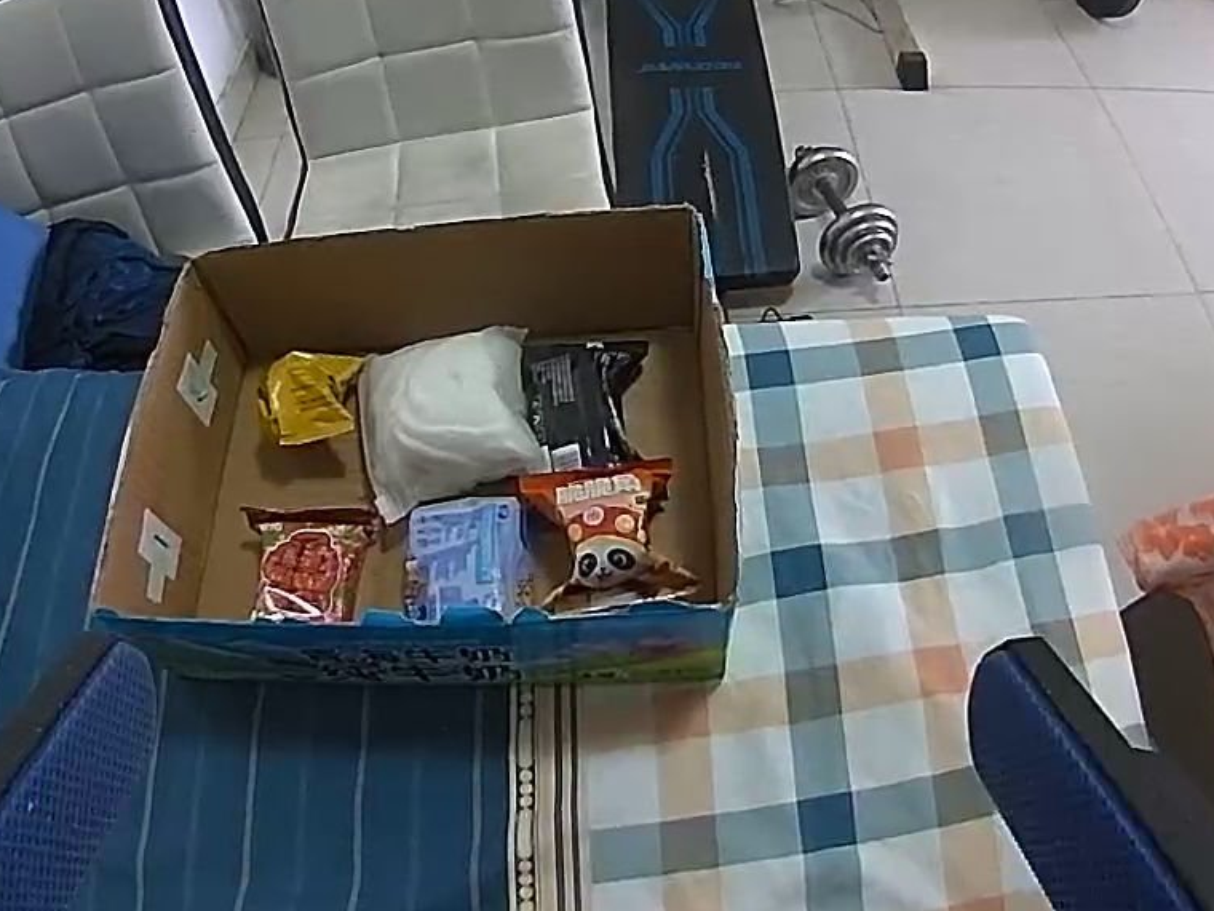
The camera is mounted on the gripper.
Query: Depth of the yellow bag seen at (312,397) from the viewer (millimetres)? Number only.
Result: 593
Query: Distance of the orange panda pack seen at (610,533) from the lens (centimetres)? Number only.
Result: 50.7
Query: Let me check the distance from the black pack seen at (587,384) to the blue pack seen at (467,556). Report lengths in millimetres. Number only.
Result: 133
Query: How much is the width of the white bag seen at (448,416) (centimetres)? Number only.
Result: 10.2
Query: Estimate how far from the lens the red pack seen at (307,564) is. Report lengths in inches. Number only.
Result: 21.5
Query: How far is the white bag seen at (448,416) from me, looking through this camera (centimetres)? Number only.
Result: 56.4
